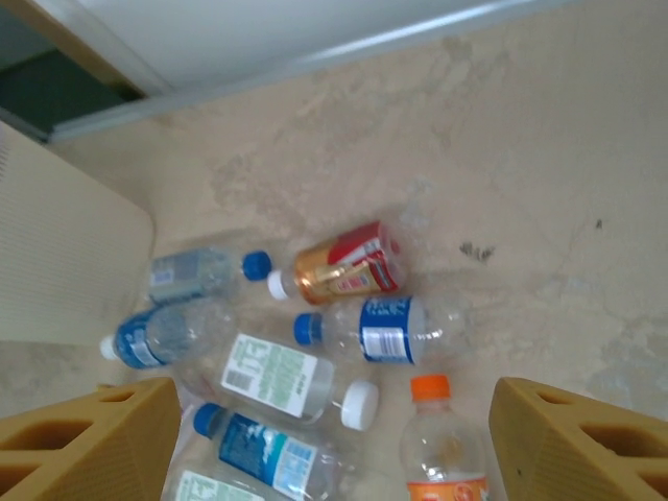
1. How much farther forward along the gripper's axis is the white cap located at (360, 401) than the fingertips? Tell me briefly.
Close to 17.5 centimetres.
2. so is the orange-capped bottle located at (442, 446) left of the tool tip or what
no
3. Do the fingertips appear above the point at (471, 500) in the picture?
Yes.
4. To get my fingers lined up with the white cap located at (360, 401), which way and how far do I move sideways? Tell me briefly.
About 2.1 centimetres right, I think.
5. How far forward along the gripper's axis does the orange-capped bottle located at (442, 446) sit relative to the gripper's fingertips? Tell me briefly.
The orange-capped bottle located at (442, 446): 13.2 centimetres.
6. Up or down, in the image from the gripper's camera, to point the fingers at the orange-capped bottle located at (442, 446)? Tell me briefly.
Nudge it down.
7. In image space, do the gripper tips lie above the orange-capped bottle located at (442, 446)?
Yes.
